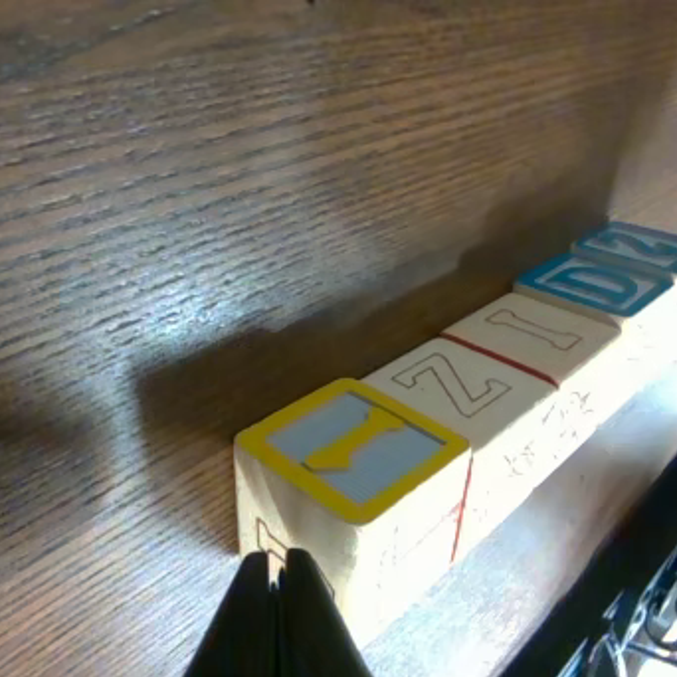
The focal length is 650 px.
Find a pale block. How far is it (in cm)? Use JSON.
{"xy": [353, 468], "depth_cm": 9.8}
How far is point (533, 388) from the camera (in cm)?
12.1
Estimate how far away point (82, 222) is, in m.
0.075
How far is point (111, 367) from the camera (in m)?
0.086
